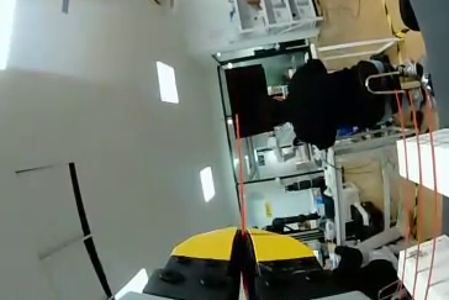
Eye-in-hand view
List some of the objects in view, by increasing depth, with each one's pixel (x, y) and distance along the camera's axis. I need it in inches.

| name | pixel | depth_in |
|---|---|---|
| white desk | [347, 150] | 71.1 |
| black monitor | [249, 100] | 87.7 |
| white desk | [368, 47] | 94.5 |

